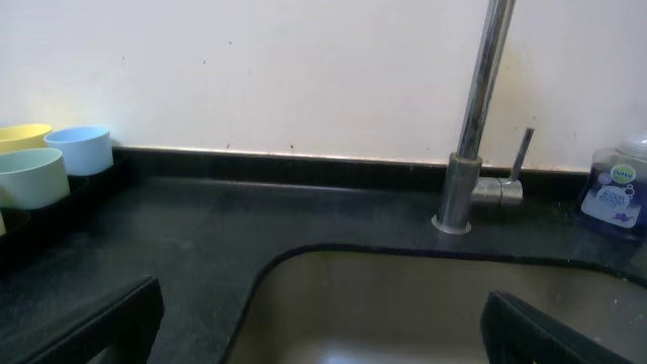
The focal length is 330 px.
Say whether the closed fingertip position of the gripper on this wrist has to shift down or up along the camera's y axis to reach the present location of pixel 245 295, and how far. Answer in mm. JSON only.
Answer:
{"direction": "down", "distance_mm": 78}

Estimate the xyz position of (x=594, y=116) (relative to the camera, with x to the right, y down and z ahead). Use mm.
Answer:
(386, -97, 464)

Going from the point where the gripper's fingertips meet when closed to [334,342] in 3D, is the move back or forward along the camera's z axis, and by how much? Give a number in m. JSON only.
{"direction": "forward", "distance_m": 0.193}

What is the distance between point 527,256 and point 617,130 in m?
0.258

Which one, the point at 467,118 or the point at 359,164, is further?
the point at 359,164

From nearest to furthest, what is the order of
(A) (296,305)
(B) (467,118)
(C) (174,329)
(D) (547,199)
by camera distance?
(C) (174,329)
(A) (296,305)
(B) (467,118)
(D) (547,199)

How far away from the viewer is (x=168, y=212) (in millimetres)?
462

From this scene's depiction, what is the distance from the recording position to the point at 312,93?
0.481 m

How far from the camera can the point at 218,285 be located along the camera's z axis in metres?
0.337

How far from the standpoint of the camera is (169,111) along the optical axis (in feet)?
1.675

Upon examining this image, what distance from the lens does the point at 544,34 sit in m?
0.425

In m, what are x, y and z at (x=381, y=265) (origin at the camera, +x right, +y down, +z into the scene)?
(0.069, 0.092, 0.382)

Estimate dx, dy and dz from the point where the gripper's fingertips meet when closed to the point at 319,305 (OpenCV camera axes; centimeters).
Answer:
(-0.2, 8.9, 22.9)

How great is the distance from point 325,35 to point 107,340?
0.444m

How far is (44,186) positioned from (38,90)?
23.2 cm

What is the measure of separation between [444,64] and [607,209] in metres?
0.282

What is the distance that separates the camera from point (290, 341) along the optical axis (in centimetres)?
29.2

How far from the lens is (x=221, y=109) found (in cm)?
50.3

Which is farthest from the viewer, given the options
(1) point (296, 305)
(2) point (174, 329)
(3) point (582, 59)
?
(3) point (582, 59)

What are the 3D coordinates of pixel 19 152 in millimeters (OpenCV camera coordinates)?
(-373, -41, 406)

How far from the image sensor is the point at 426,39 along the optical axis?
1.434ft

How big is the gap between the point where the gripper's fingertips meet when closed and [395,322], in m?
0.250

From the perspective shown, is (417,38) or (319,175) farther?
(319,175)

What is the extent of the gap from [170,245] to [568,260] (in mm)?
467

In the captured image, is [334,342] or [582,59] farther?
[582,59]

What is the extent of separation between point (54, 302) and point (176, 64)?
33.4 centimetres

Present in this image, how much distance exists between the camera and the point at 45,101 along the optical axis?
0.520m
